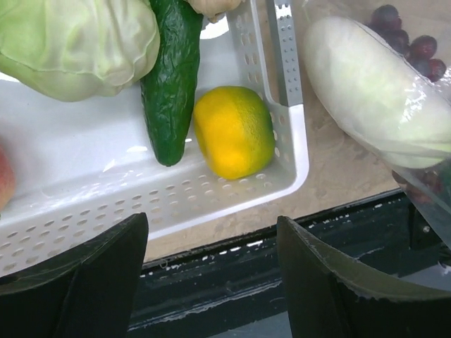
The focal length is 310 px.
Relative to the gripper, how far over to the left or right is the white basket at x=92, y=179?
left 112 mm
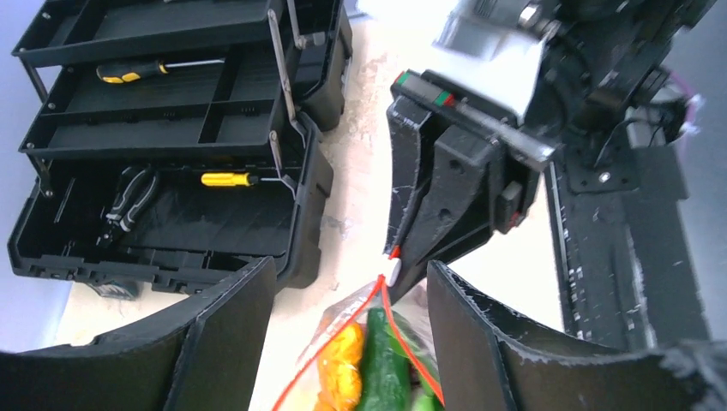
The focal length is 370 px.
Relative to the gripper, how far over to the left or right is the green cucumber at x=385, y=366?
right 23 mm
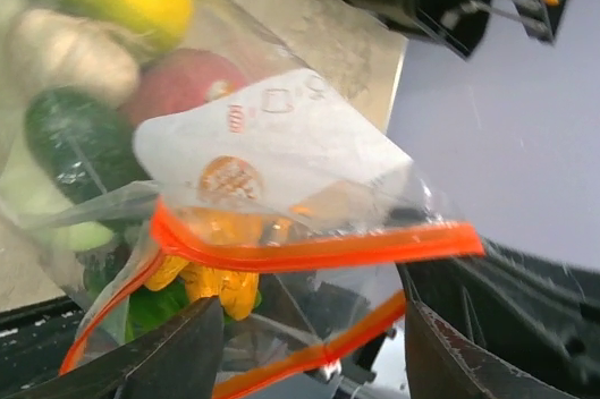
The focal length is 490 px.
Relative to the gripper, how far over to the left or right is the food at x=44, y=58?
left 114 mm
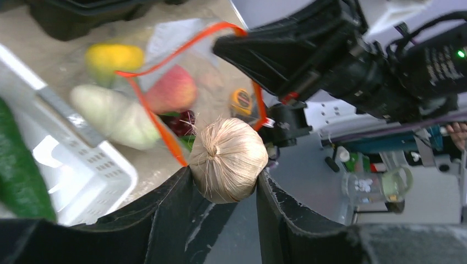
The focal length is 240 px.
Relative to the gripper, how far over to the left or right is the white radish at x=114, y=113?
left 141 mm
